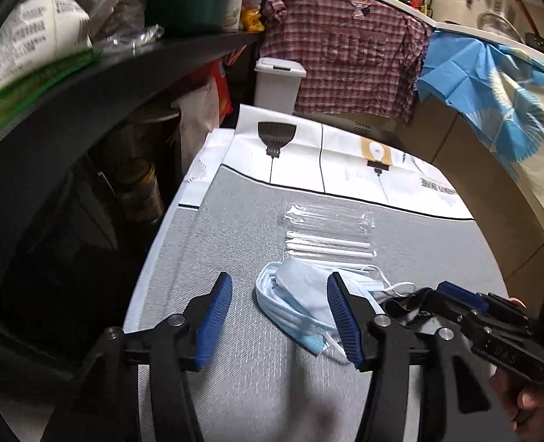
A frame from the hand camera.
farther from camera: the point at (365, 117) or the point at (376, 87)?
The point at (365, 117) sits farther back.
Depth to the point at (163, 342), please.
Estimated at 64 mm.
Less than 170 mm from the camera: is that where the point at (440, 219) is? Yes or no?
no
What depth would a depth sensor at the camera report for the point at (312, 276)?
About 150 mm from the camera.
how far away is the point at (410, 310) from the camera in this shot
The depth is 156 mm.
